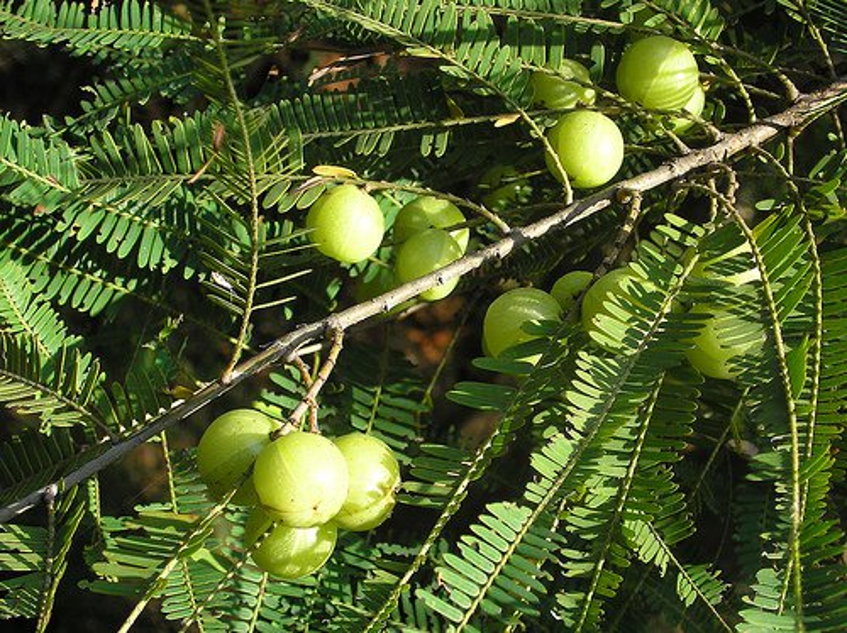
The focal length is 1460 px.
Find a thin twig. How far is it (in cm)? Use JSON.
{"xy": [315, 385], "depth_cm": 48.1}
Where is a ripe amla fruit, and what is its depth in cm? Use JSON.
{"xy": [232, 452], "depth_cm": 48.1}
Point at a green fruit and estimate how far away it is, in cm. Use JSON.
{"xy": [302, 479], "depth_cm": 45.4}
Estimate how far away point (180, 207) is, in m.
0.621
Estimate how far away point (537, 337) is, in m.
0.518
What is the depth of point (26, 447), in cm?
51.7
